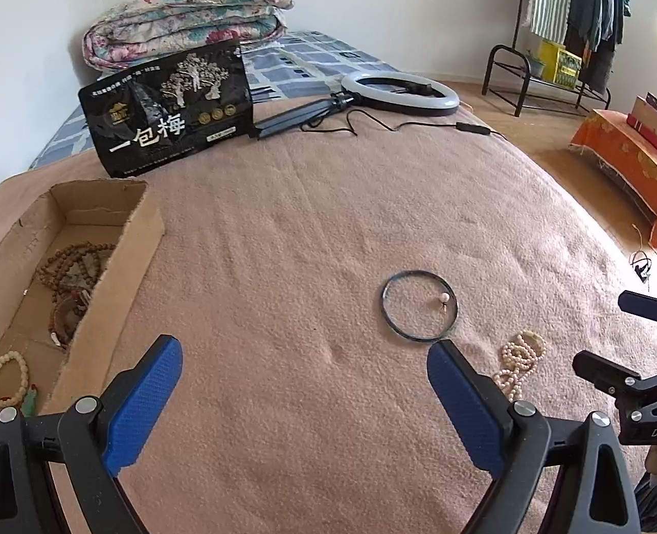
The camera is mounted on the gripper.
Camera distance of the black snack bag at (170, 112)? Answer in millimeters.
About 351mm
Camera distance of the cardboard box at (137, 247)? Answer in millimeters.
About 242mm
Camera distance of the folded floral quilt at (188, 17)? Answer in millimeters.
About 721mm
